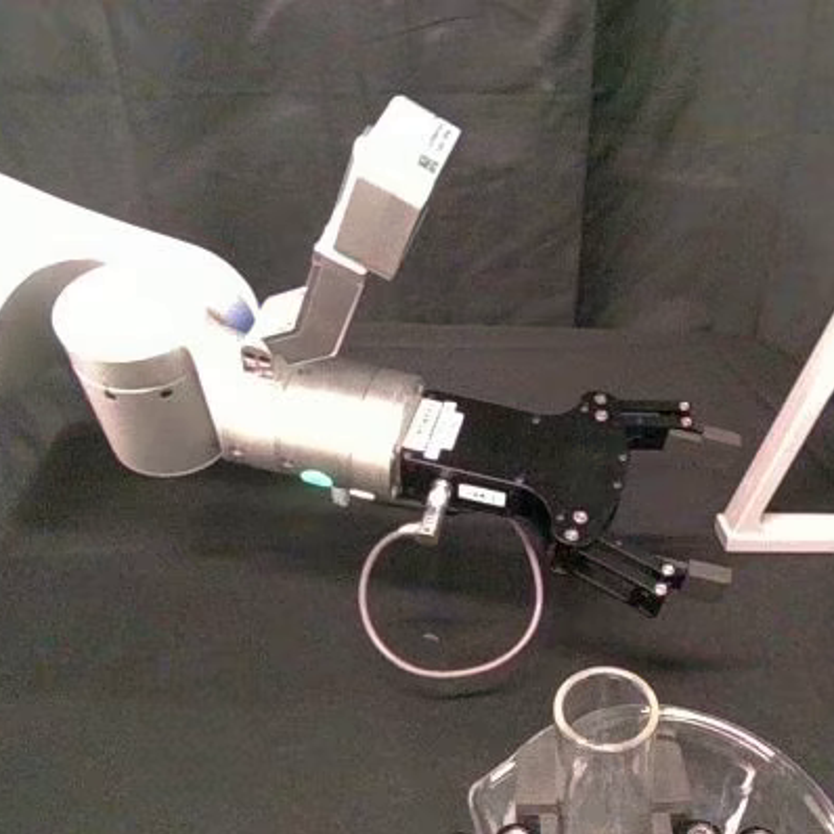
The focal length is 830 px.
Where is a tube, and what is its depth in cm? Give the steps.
Position in the image: (596, 791)
Opposite edges: (558, 801), (650, 801)
Apparent span = 650 − 558 = 92 px
Real span ≈ 1.6 cm
Depth = focal length × real span / apparent span = 830 × 1.6 / 92 = 14.4 cm
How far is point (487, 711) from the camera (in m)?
0.390
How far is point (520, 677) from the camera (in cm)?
41.0
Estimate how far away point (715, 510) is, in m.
0.554
